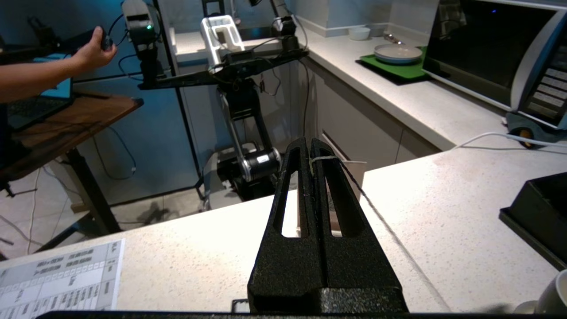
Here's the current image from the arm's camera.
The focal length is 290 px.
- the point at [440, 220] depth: 52.3 cm.
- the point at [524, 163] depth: 64.7 cm.
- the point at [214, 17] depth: 128.9 cm.
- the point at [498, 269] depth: 44.3 cm.
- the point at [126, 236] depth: 51.8 cm.
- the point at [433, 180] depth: 61.1 cm.
